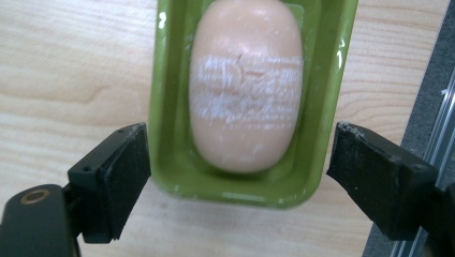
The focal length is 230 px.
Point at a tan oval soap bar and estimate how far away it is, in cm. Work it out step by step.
Position in the image: (247, 66)
Edges: (190, 86), (301, 86)
Size in the image = 301 − 190 = 111 px
Real size ≈ 5.4 cm
Depth = focal length × real size ÷ size in the image = 230 × 5.4 ÷ 111 = 11.2 cm
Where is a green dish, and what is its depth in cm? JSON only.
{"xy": [278, 187], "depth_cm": 12.5}
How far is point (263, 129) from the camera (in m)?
0.115
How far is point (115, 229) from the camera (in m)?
0.069
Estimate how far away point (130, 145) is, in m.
0.079
